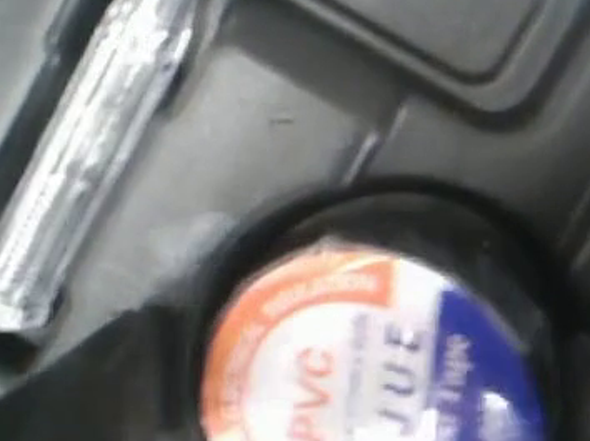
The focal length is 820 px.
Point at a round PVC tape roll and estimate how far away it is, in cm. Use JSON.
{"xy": [374, 415], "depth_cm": 10.8}
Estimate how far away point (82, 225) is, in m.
0.129
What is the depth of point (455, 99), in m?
0.136
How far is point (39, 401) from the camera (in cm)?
8.8
